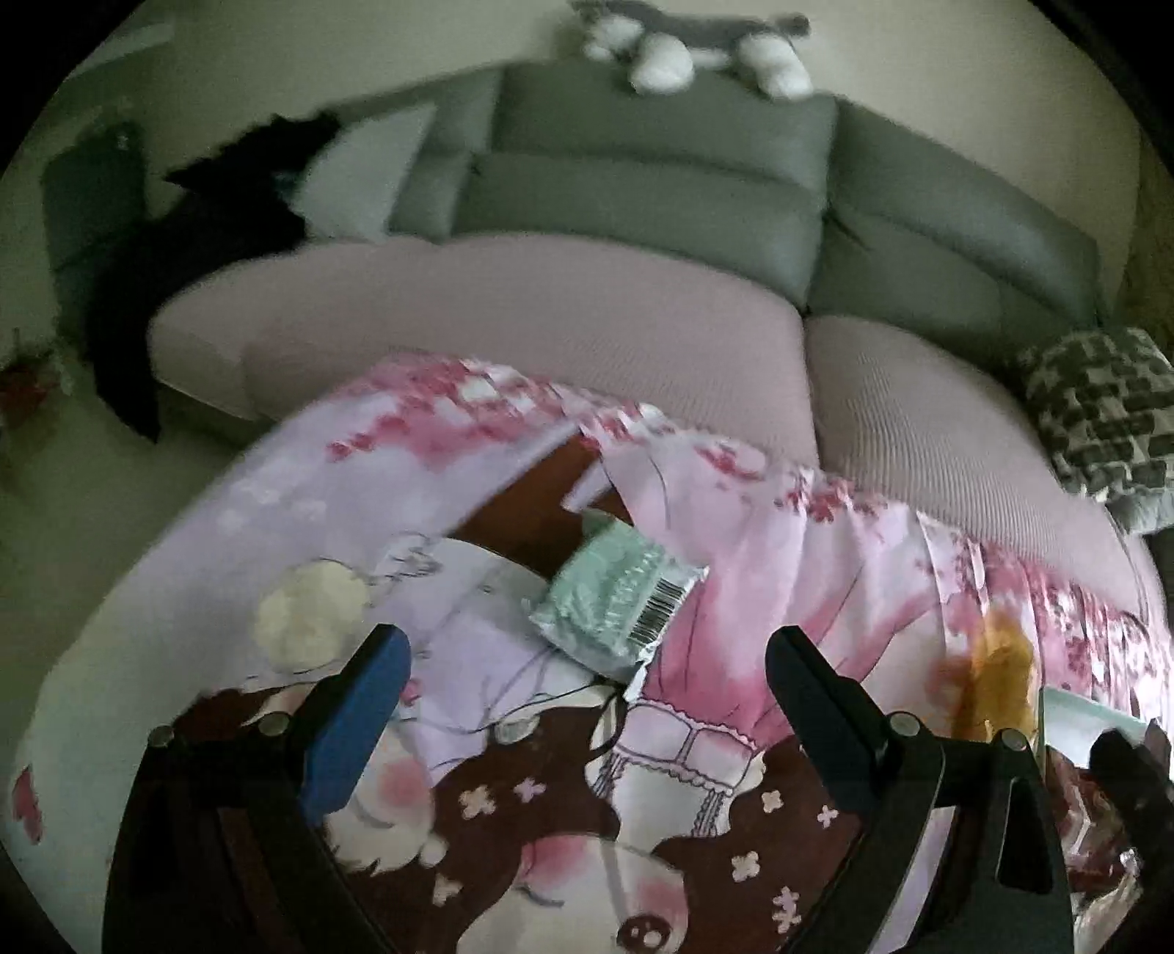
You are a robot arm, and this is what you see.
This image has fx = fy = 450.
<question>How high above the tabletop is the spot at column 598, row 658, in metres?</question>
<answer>It's 0.015 m up.</answer>
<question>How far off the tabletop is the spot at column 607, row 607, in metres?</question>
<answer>Its height is 0.027 m.</answer>
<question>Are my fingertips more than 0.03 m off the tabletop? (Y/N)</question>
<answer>Y.</answer>
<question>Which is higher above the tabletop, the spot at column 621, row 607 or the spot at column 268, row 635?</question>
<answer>It's the spot at column 621, row 607.</answer>
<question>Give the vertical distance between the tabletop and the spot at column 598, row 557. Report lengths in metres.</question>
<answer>It's 0.028 m up.</answer>
